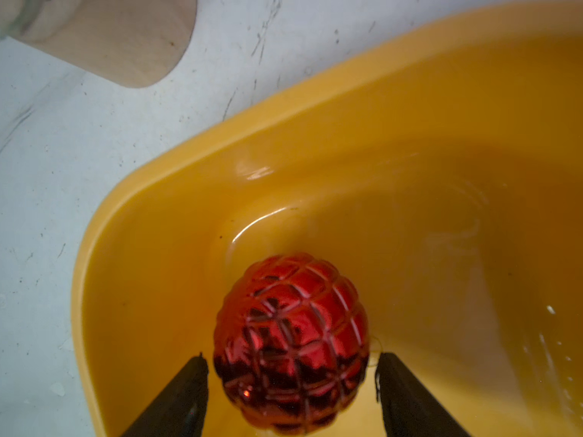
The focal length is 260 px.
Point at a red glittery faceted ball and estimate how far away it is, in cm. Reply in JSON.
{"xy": [290, 337], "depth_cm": 7.6}
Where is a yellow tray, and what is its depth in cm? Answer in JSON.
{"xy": [382, 186], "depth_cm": 11.0}
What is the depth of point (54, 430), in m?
0.204
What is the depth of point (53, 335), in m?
0.194
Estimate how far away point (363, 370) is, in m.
0.084
